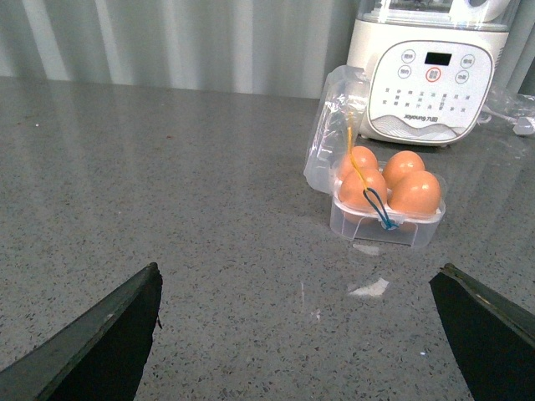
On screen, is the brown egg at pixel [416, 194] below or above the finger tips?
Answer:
In the picture, the brown egg at pixel [416, 194] is above the finger tips.
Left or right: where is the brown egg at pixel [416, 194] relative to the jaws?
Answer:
Right, I think.
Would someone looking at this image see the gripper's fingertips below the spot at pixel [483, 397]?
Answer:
No.
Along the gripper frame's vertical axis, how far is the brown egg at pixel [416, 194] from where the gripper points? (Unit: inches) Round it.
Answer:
Shift 3 inches down.
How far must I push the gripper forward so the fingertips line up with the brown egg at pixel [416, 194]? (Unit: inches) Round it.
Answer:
About 7 inches, forward only.
